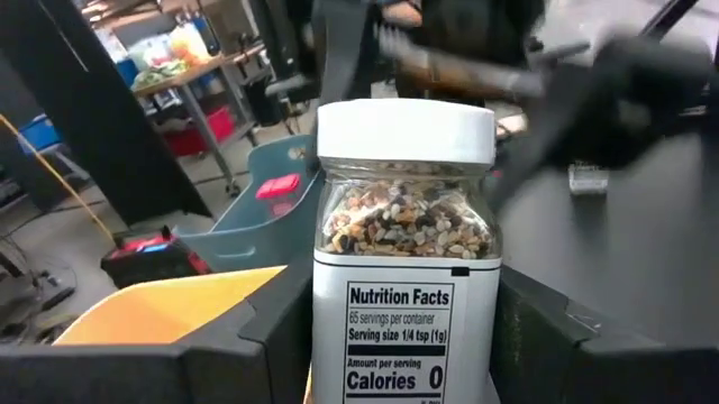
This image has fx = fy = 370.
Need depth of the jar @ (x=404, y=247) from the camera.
7.5 cm
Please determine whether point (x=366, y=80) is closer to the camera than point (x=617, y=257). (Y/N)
Y
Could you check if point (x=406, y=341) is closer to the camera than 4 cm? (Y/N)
N
